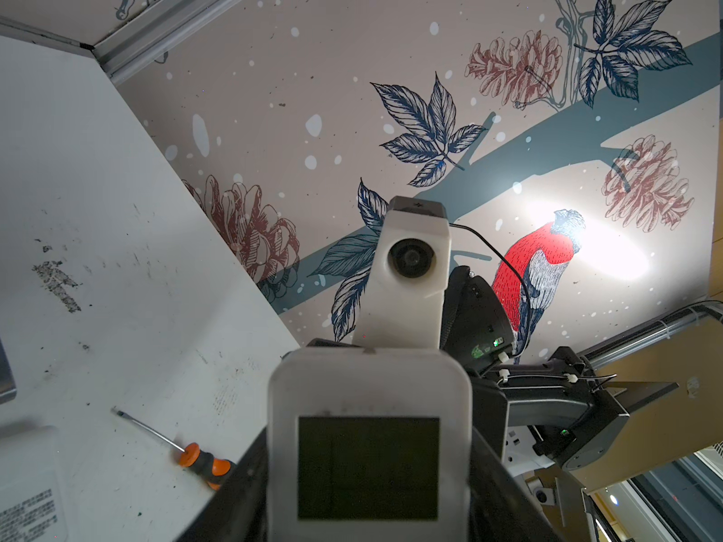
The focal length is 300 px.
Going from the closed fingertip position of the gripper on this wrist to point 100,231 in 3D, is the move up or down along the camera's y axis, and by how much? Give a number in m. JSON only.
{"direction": "up", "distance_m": 0.088}

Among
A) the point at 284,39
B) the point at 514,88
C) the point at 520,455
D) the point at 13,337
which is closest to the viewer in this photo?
the point at 13,337

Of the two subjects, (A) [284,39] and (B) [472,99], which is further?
(B) [472,99]

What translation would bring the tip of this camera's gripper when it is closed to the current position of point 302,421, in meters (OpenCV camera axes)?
(-0.016, -0.014, -0.018)

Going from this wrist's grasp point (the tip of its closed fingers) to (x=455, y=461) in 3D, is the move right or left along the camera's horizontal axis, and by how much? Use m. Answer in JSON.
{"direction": "right", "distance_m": 0.023}

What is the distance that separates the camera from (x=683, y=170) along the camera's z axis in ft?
2.011

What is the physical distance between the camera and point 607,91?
545 millimetres

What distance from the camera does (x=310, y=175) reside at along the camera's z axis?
586mm

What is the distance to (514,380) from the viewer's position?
324 mm

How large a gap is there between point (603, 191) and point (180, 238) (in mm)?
794

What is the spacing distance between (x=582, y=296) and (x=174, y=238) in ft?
2.828

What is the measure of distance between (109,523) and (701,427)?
142.8cm

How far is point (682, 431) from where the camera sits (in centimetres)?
92.6

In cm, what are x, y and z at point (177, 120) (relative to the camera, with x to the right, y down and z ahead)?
(-32.6, -24.9, 54.1)

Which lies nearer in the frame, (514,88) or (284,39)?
(284,39)

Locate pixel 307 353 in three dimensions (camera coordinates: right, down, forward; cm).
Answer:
(-1.4, 2.0, 8.0)

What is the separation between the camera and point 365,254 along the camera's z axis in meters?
0.653

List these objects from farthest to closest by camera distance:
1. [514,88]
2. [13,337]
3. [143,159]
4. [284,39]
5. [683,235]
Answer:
[683,235]
[514,88]
[284,39]
[143,159]
[13,337]

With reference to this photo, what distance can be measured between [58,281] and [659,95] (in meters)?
0.922

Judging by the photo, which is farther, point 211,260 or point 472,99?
point 472,99

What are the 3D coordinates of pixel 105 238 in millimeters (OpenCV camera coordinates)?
(-271, -33, 327)

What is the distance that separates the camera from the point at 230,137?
0.554 metres

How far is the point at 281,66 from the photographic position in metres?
0.514

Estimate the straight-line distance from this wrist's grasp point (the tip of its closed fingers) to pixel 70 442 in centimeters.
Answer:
26.1

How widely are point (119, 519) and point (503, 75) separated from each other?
2.375 ft

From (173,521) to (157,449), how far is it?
5.7cm

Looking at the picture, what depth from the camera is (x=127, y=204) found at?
37.4 centimetres
